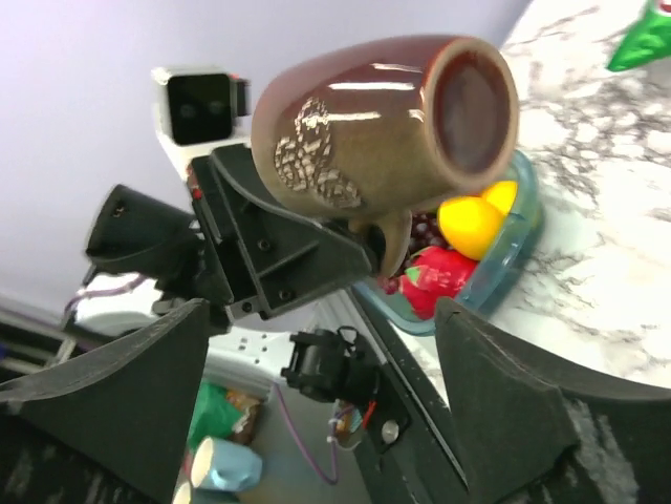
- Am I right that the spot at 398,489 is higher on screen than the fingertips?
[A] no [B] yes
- A
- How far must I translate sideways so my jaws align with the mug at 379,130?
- 18 mm right
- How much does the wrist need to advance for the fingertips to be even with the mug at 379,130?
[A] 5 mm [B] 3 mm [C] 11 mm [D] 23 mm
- D
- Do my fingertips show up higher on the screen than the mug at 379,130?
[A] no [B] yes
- A
